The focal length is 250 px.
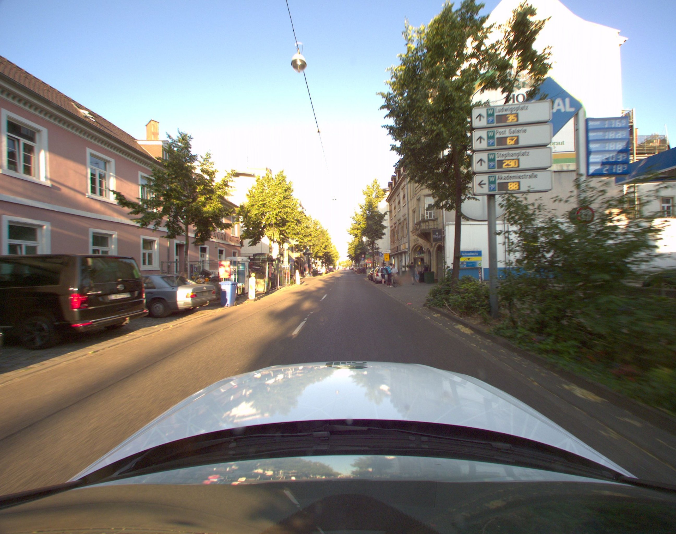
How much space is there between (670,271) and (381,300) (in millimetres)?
9174

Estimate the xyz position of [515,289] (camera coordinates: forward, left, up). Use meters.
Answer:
(4.59, -3.13, -0.43)

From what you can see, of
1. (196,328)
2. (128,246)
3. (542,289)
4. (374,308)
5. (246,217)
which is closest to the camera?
(542,289)

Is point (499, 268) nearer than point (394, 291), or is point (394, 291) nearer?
point (499, 268)

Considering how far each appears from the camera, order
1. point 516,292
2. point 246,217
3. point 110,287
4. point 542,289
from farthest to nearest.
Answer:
point 246,217
point 110,287
point 516,292
point 542,289

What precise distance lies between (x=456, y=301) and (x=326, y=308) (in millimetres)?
4547

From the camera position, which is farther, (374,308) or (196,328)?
(374,308)

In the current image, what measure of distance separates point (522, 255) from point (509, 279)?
0.60 meters

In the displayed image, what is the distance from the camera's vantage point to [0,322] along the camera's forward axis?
4.17 m

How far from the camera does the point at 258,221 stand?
22.0 m

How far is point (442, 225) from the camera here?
19.2 m

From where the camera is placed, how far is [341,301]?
11355mm

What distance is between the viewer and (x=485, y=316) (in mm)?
6036

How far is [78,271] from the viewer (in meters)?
5.27

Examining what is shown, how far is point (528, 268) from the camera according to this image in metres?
4.49

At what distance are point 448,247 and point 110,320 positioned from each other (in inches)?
726

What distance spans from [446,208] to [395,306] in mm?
4548

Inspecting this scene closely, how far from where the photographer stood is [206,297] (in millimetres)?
9163

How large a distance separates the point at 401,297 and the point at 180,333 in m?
9.51

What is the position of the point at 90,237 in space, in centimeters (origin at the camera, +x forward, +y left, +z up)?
(1218, 1216, 133)

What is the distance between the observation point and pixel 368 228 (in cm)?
3336

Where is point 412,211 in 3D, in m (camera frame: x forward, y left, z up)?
(27.04, -7.51, 5.73)

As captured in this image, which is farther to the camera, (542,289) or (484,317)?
(484,317)
